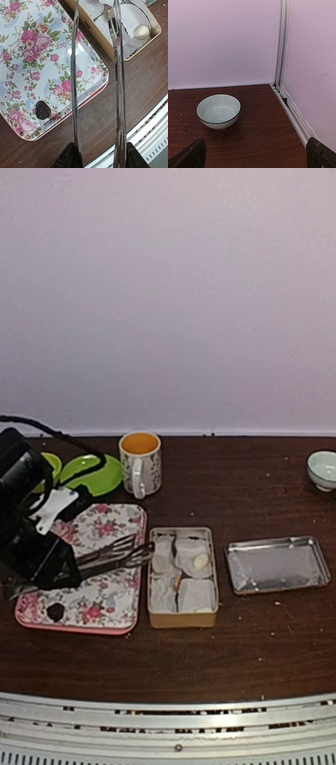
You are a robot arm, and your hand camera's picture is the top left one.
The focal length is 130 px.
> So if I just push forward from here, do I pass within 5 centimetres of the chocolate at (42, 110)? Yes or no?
No
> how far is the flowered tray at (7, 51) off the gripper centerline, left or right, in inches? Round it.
Left by 7 inches
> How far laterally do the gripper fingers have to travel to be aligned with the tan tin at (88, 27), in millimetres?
Left by 23 millimetres
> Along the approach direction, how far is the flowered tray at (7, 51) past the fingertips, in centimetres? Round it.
15 centimetres
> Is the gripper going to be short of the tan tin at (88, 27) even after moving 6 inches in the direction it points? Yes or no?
Yes
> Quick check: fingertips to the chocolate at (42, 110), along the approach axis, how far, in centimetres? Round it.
11 centimetres
